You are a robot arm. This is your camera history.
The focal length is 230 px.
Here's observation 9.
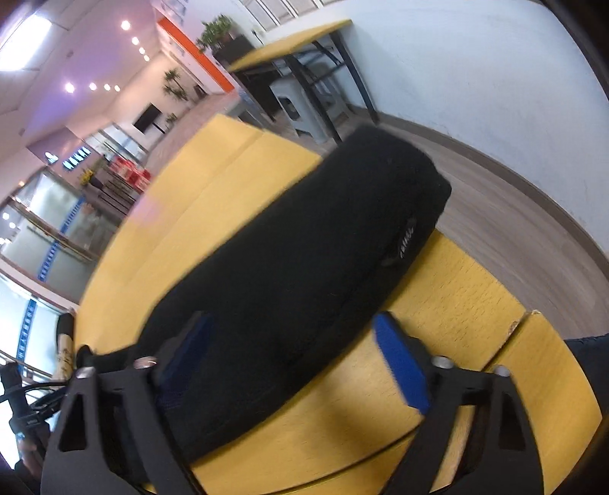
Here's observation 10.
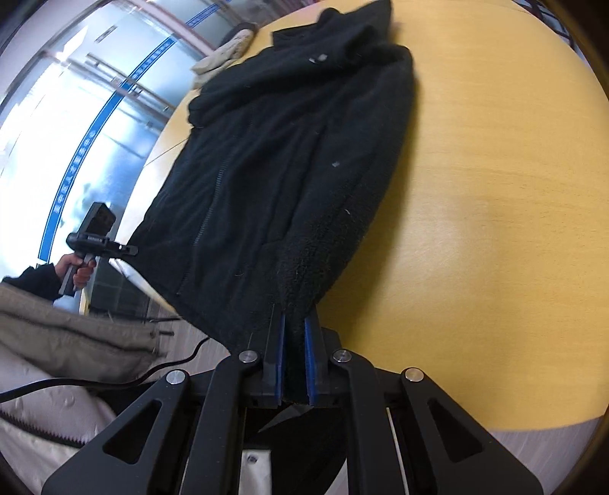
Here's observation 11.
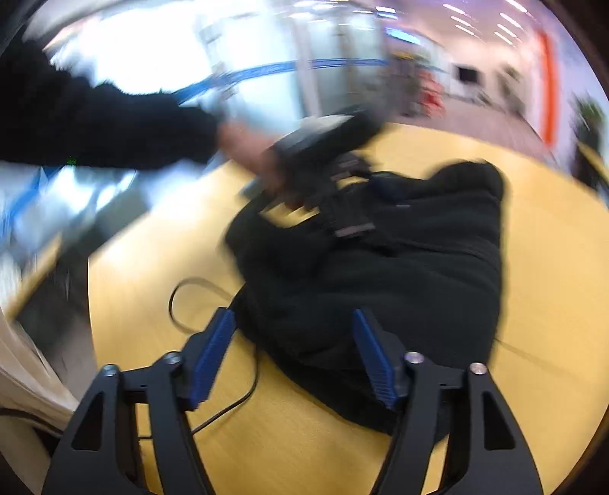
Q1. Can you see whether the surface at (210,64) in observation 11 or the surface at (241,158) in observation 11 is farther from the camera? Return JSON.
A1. {"estimate": "surface at (210,64) in observation 11"}

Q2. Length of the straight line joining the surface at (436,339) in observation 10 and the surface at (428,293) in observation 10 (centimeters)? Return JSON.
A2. {"estimate_cm": 3}

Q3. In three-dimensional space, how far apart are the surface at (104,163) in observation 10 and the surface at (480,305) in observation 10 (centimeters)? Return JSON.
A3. {"estimate_cm": 228}

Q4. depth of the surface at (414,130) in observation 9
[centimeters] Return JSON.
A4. {"estimate_cm": 119}

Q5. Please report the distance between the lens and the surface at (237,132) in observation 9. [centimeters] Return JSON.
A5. {"estimate_cm": 50}

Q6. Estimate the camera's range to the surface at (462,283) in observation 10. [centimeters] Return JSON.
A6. {"estimate_cm": 13}

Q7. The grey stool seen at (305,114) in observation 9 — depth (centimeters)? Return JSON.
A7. {"estimate_cm": 143}

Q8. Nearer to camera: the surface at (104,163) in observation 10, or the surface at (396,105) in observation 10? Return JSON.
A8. {"estimate": "surface at (396,105) in observation 10"}

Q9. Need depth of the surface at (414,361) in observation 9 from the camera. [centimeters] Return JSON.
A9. {"estimate_cm": 7}

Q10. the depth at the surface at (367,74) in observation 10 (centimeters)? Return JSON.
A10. {"estimate_cm": 21}

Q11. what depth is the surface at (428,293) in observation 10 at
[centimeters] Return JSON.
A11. {"estimate_cm": 14}

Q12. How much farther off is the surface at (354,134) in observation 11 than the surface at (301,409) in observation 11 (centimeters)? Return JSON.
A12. {"estimate_cm": 3}

